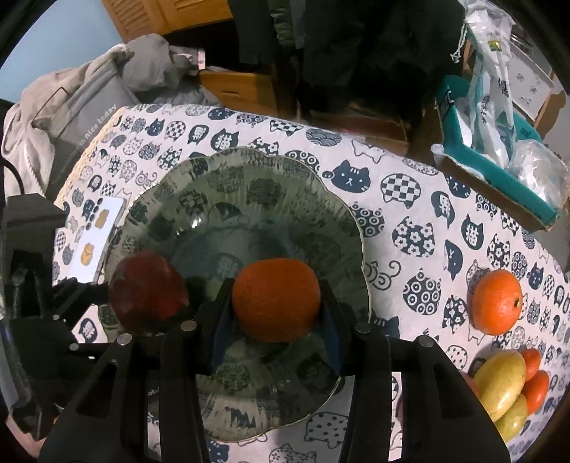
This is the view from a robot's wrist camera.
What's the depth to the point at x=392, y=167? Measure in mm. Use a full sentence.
In camera coordinates, the point at x=392, y=167 has a depth of 190 millimetres.

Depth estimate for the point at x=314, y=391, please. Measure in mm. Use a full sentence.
Along the camera's viewing axis, the point at x=314, y=391 is 132 millimetres out.

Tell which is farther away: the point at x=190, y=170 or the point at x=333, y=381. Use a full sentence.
Of the point at x=190, y=170 and the point at x=333, y=381, the one sitting further away is the point at x=190, y=170.

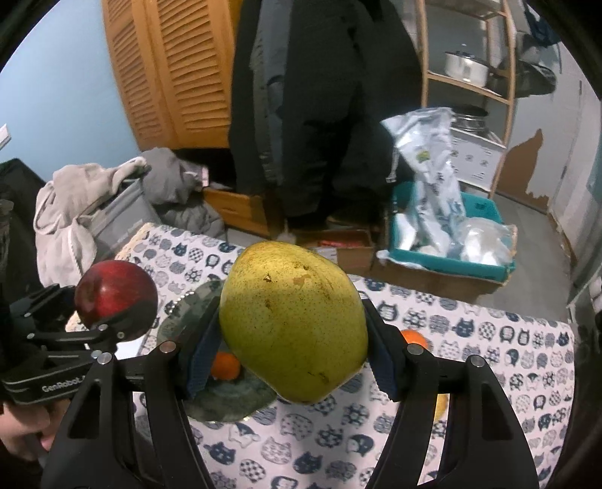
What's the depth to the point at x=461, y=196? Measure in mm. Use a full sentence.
In camera coordinates, the point at x=461, y=196 has a depth of 547 millimetres.

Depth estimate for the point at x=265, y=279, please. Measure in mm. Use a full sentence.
Along the camera's viewing axis, the point at x=265, y=279 is 90 millimetres out.

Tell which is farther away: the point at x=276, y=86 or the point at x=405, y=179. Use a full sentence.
Of the point at x=276, y=86 and the point at x=405, y=179, the one sitting further away is the point at x=405, y=179.

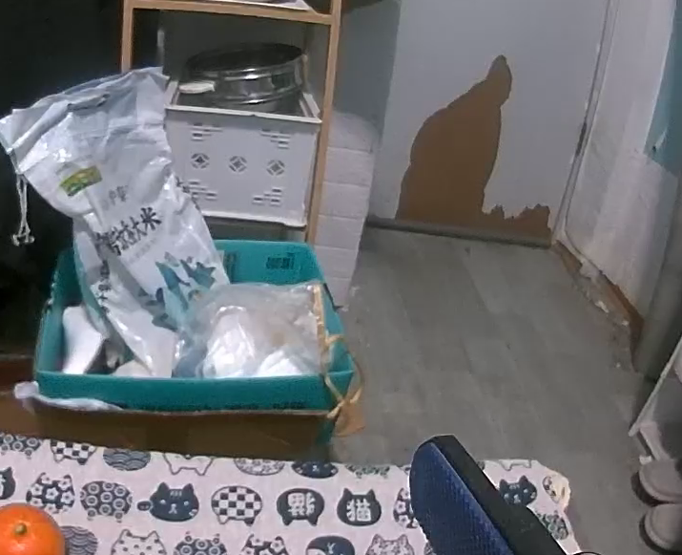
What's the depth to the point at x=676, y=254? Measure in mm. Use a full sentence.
In camera coordinates, the point at x=676, y=254 has a depth of 1310 millimetres.

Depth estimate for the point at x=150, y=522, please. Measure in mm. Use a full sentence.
Along the camera's viewing axis, the point at x=150, y=522 is 418 millimetres out.

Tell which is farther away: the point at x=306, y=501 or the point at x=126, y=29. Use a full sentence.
Of the point at x=306, y=501 and the point at x=126, y=29, the one sitting further away is the point at x=126, y=29.

